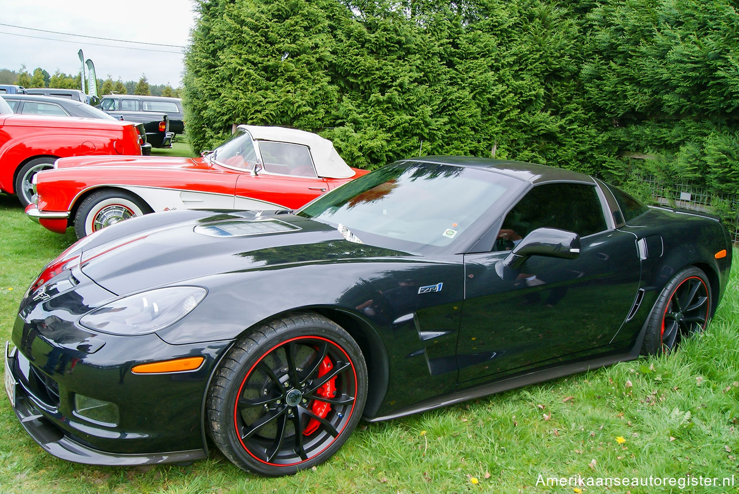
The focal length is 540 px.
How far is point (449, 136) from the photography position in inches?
355

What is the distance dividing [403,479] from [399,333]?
0.61 m

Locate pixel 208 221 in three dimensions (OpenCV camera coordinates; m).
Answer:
(-0.90, -0.14, 3.02)

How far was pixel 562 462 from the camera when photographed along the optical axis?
98.2 inches

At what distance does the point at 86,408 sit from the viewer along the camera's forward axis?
1.97 meters

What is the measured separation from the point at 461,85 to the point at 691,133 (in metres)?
3.48

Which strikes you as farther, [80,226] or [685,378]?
[80,226]

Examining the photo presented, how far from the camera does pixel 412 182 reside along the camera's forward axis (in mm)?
3217

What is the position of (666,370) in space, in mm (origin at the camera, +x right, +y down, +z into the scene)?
(1777, 740, 3227)

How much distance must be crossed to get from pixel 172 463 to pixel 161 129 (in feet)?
52.8

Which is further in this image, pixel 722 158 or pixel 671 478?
pixel 722 158

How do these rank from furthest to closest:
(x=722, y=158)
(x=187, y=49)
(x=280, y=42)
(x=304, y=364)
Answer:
(x=187, y=49) → (x=280, y=42) → (x=722, y=158) → (x=304, y=364)

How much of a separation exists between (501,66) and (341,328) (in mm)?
8047

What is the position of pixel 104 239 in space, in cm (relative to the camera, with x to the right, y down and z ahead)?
(-142, -4, 289)

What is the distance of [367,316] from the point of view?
229cm

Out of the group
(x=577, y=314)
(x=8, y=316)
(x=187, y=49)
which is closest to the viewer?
(x=577, y=314)

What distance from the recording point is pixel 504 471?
7.84ft

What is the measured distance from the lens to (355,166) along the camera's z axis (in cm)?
863

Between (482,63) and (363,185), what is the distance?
637 centimetres

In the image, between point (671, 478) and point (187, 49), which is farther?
point (187, 49)

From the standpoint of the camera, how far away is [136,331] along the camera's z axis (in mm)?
1951

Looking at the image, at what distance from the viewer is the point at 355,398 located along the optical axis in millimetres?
2334

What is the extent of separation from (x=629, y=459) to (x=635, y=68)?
294 inches
